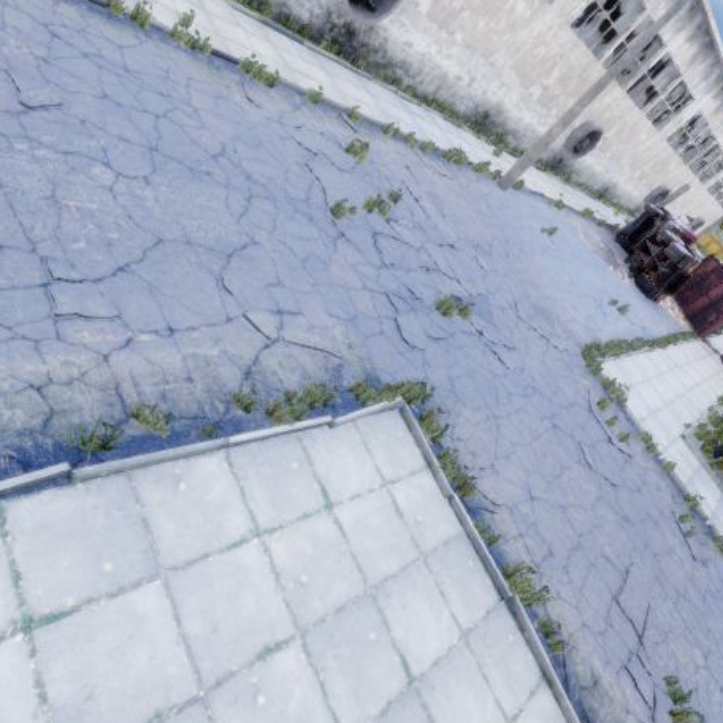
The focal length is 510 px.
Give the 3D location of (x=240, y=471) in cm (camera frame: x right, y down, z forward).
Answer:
(-129, 118, 559)

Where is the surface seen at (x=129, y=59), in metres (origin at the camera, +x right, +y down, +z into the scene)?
(-4.02, -5.28, 8.97)

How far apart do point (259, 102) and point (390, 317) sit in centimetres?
583

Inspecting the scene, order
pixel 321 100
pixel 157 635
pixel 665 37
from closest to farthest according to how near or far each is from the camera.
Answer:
pixel 157 635
pixel 321 100
pixel 665 37

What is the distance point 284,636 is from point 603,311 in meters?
17.4

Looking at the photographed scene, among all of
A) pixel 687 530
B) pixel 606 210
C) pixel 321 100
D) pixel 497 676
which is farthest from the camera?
pixel 606 210

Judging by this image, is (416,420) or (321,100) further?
(321,100)

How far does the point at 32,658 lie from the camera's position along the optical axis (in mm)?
3763

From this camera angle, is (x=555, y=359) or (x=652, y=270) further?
(x=652, y=270)

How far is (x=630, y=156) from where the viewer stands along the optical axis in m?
33.0

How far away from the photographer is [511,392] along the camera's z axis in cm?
1040

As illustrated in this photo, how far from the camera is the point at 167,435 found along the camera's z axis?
533cm

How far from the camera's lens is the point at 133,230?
6.70 metres

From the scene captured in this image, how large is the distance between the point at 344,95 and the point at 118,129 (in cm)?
895

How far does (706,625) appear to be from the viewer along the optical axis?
9.69 m

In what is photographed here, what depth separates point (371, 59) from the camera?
17.5m

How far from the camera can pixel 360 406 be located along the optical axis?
24.1 feet

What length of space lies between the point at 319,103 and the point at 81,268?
31.3 feet

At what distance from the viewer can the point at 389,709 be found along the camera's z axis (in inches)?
198

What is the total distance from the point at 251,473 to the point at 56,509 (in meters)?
1.84

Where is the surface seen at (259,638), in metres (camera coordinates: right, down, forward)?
(-0.91, 2.50, 4.72)

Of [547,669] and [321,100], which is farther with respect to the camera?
[321,100]

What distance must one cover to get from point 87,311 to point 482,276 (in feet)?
32.6
